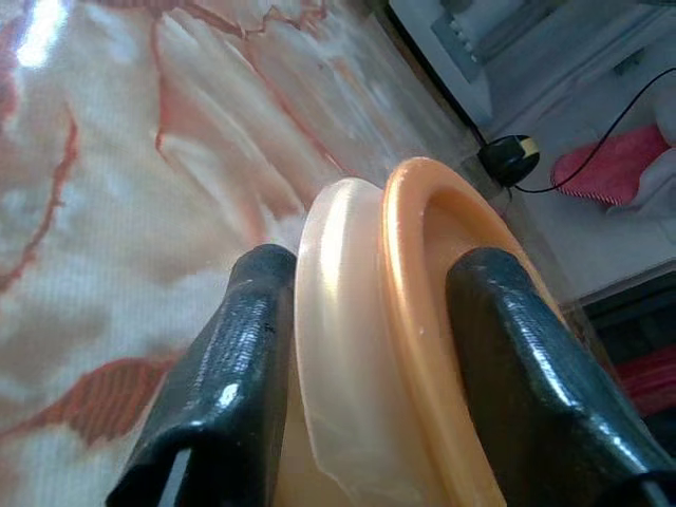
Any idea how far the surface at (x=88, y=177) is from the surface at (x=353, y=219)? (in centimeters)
I get 7 cm.

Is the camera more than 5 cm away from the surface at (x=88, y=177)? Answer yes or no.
Yes.

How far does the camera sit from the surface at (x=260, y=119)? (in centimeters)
19 cm, roughly.

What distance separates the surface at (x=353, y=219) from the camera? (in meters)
I'd estimate 0.09 m.

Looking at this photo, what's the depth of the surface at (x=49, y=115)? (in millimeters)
I'd say 115 mm.

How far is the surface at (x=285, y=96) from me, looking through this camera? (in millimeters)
Its depth is about 224 mm.

